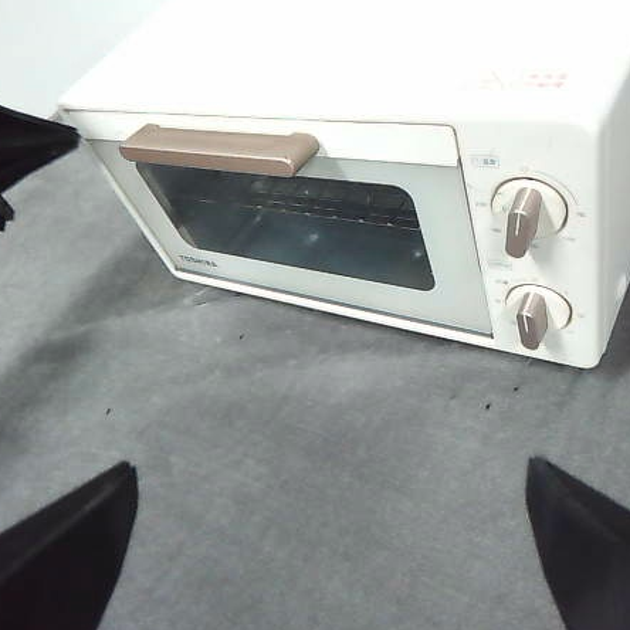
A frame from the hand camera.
Distance from the end of the fingers to the beige bar handle, please.
Answer: About 268mm
